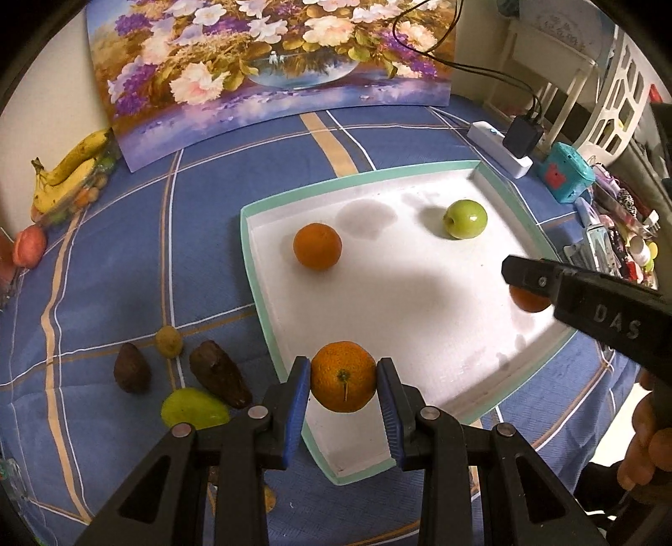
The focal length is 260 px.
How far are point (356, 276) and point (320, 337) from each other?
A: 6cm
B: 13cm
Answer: A
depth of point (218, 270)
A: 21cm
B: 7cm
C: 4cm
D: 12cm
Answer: A
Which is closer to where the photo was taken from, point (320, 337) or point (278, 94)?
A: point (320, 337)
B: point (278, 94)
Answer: A
